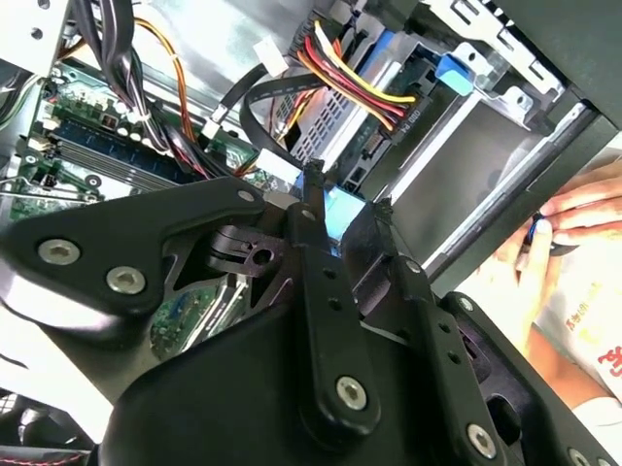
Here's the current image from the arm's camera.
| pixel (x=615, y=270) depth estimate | 56.9 centimetres. |
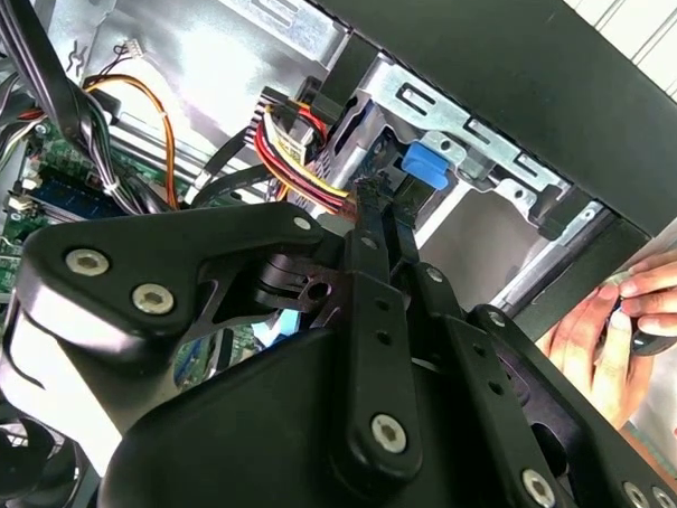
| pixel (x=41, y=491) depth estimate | 31.8 centimetres. |
